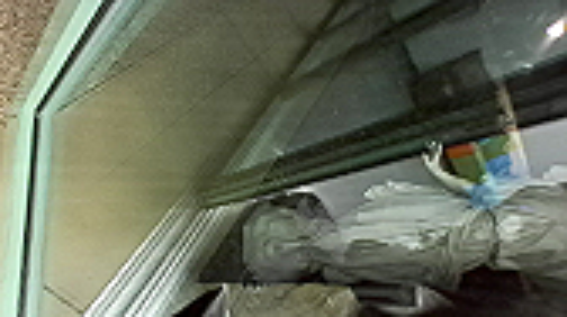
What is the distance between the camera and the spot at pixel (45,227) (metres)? Around 1.007 metres.
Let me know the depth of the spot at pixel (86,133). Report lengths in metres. Around 1.085 metres.
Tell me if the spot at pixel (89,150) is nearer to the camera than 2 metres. Yes.
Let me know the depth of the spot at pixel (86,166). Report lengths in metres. Around 1.075 metres.
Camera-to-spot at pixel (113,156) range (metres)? Around 1.106 metres.
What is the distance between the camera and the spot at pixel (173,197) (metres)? Around 1.185 metres.
